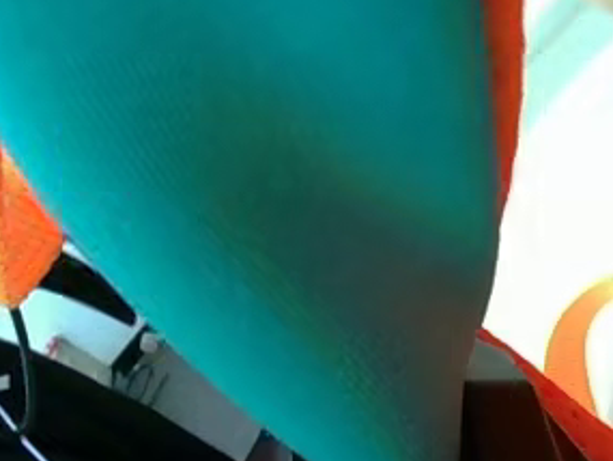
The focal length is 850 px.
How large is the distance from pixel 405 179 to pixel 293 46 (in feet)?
0.039

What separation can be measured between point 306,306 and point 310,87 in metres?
0.015

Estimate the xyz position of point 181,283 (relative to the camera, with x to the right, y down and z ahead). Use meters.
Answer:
(-0.009, 0.004, 0.058)

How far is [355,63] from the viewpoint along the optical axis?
0.192 feet

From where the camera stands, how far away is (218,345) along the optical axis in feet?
0.196

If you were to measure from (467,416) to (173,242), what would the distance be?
0.029 meters

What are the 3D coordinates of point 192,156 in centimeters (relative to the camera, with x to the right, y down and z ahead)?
(-0.8, -0.5, 5.8)

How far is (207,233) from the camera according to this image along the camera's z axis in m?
0.058

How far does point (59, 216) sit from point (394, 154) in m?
0.023

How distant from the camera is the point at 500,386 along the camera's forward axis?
0.238ft

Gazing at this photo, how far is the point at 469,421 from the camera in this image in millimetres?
69

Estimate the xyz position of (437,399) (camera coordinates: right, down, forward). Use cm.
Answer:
(1.0, 1.3, 6.5)

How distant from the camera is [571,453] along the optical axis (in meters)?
0.068

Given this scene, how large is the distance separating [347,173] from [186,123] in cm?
1.1

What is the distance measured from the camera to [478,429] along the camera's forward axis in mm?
68

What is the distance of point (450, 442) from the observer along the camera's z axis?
0.220 feet

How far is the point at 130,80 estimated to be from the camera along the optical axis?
0.057 m
